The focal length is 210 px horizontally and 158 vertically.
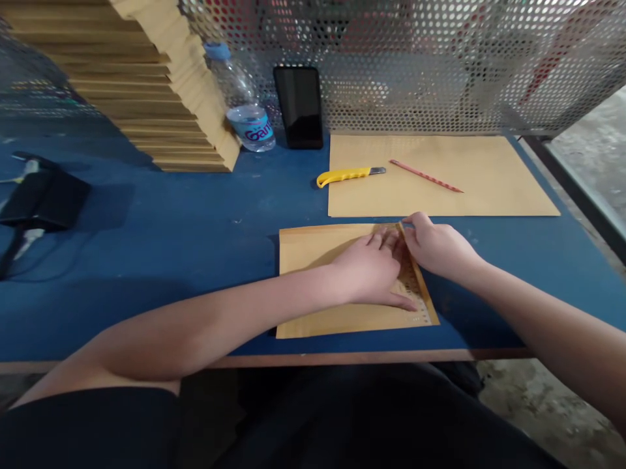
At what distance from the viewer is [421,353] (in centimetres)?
24.2

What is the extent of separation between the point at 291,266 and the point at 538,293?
304 millimetres

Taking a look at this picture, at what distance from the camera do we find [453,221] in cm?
34.7

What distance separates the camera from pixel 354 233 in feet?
1.102

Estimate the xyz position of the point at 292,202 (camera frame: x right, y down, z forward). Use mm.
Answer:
(-37, -80, 402)

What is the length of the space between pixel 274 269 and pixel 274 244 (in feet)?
0.182

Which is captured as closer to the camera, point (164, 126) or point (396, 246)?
point (396, 246)

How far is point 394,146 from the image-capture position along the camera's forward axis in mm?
465

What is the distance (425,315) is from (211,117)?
0.548m

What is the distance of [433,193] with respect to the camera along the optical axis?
0.376m

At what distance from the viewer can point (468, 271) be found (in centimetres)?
21.8

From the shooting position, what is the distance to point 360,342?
262 mm

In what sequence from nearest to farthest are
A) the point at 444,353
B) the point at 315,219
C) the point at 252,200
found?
the point at 444,353 < the point at 315,219 < the point at 252,200

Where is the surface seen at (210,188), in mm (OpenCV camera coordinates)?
(-198, -120, 449)

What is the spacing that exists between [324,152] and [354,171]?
0.377 ft

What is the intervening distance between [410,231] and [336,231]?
4.49 inches

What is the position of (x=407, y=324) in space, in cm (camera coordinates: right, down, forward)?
(12.6, 15.9, 26.0)

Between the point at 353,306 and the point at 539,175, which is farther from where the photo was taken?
the point at 539,175

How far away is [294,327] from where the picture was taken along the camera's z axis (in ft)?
0.891

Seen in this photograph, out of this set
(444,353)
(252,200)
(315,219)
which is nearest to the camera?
(444,353)

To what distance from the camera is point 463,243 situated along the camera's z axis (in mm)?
245

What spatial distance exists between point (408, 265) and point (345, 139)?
0.422 meters

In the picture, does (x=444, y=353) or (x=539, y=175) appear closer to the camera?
(x=444, y=353)
